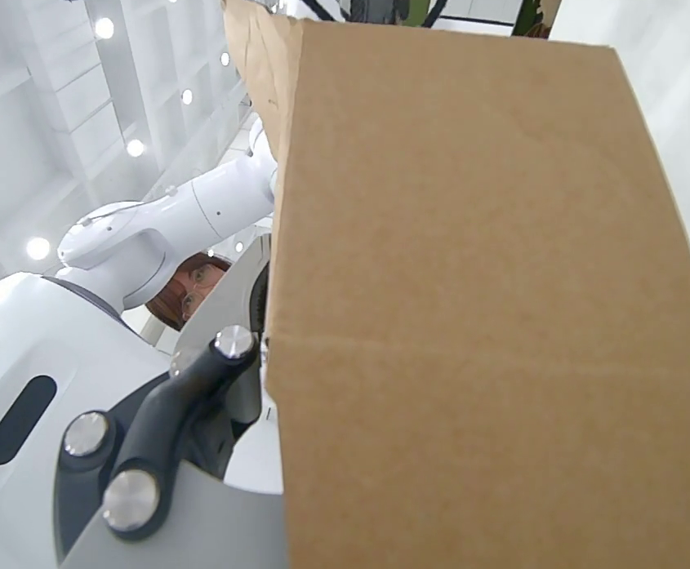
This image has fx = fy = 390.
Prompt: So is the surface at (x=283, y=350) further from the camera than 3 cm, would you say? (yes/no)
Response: Yes

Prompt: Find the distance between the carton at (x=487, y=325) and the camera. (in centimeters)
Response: 6.1

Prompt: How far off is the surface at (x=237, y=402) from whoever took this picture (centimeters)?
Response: 8.1

